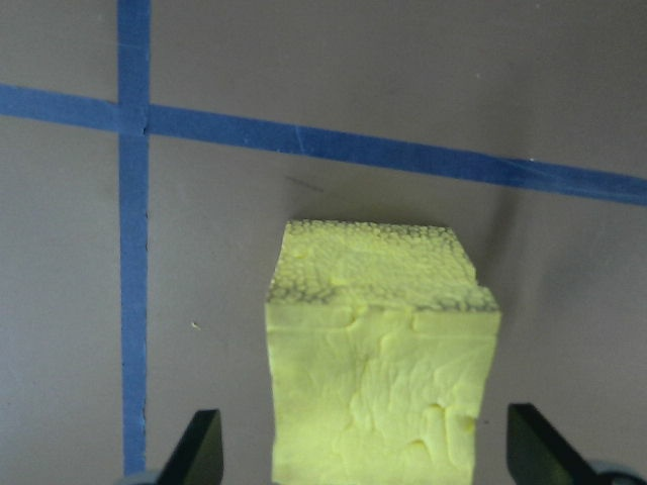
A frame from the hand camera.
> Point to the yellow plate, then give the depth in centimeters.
not in the image
> Locate the yellow block with one point.
[383, 355]
> need distance the point at [288, 346] to the point at [488, 421]
12.9 cm
> Checking: how far is the point at [43, 15] from my camera right now?
14.4 cm
